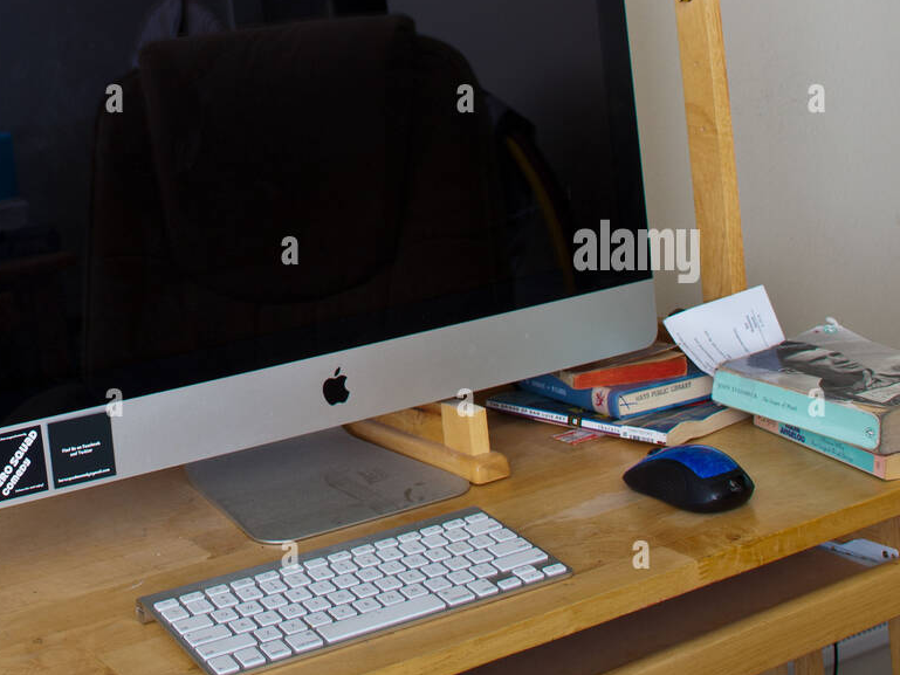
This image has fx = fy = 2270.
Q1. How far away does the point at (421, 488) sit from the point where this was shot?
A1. 5.8 feet

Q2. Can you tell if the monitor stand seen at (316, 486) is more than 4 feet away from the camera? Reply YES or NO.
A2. YES

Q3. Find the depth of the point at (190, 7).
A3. 5.7 feet

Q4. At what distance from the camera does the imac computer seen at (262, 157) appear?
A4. 5.8 feet

